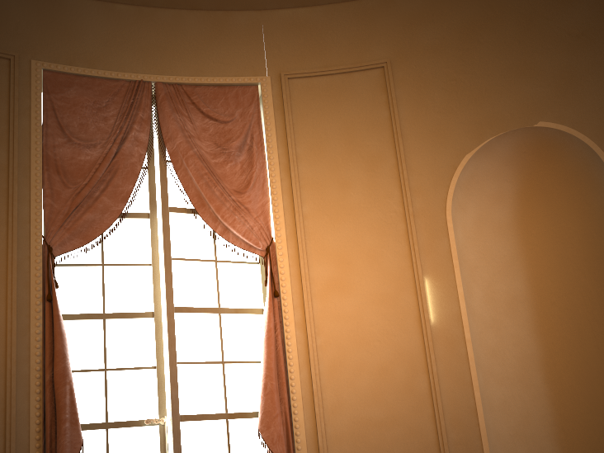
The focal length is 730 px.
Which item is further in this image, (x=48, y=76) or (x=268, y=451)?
(x=48, y=76)

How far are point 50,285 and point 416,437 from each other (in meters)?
2.14

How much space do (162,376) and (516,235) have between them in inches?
92.2

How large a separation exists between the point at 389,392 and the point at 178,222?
5.24ft

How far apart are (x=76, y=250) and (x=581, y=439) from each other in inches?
123

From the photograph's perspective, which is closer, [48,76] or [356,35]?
[48,76]

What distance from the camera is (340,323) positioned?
13.7ft

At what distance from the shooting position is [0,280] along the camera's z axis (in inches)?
149

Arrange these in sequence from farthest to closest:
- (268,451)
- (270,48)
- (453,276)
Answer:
(270,48), (453,276), (268,451)

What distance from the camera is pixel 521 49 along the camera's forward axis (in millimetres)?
4502

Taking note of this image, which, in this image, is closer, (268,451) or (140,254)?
(268,451)

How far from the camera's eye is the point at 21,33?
436 centimetres

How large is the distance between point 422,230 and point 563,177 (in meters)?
0.96

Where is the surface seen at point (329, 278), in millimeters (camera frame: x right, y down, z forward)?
(162, 305, 4271)

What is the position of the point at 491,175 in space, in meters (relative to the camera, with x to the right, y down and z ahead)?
(1.18, -0.32, 4.59)

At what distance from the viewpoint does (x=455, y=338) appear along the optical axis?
4.07 metres

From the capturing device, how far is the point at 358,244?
434cm

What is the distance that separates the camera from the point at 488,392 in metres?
4.11

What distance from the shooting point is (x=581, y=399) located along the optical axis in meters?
4.19

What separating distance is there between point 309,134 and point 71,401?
2129 mm

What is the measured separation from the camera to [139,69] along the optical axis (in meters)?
4.58

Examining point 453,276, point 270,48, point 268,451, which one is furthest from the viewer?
point 270,48

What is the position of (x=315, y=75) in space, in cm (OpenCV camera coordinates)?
(9, -95, 473)
